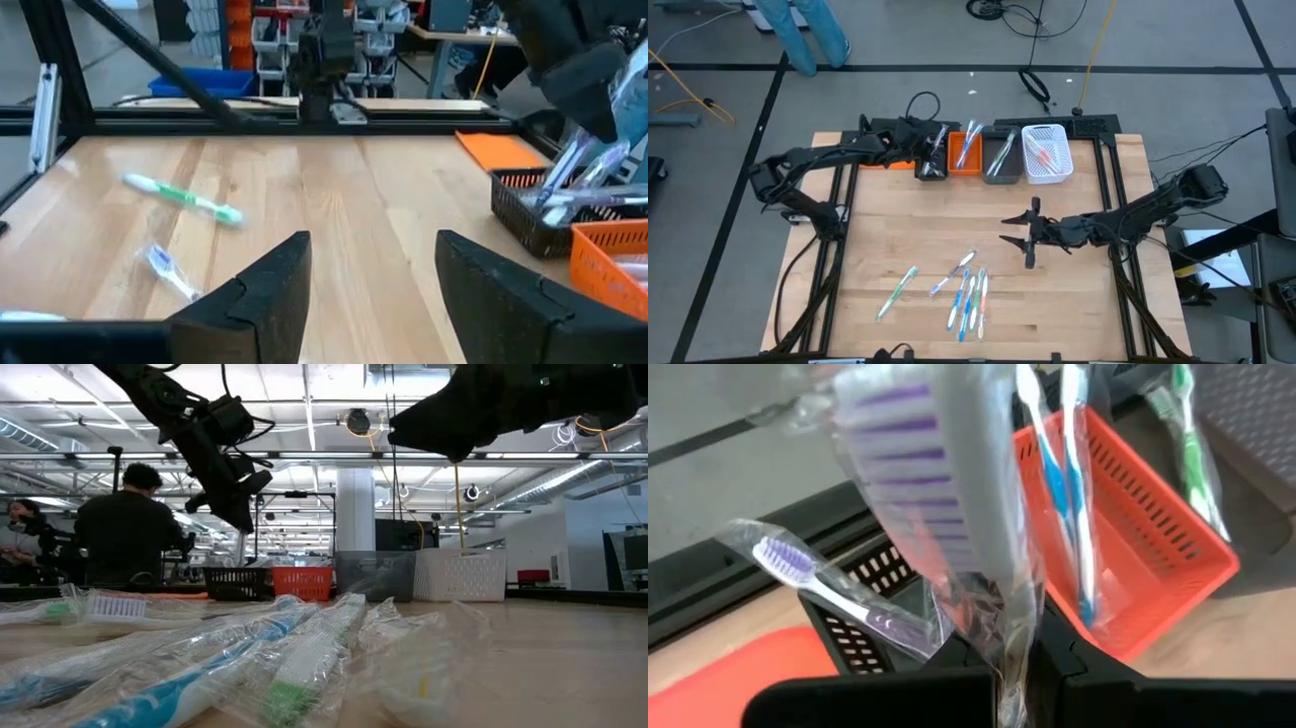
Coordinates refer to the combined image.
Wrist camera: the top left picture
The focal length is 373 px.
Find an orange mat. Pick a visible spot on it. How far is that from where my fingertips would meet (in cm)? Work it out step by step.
Where the fingertips would meet: at (372, 244), depth ≈ 10.9 cm
Orange mat: at (502, 151), depth ≈ 59.3 cm
Forward = object depth - fingertip depth = 59.3 - 10.9 = 48.4 cm
Right of the fingertips ≈ 25.5 cm
Down from the fingertips ≈ -6.5 cm
Total distance = √(forward² + right² + down²) = √(48.4² + 25.5² + (-6.5)²) = 55.1 cm
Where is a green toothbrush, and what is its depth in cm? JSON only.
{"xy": [184, 199], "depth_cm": 42.9}
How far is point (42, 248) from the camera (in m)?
0.353
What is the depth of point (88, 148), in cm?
52.5
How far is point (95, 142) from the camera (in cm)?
54.3
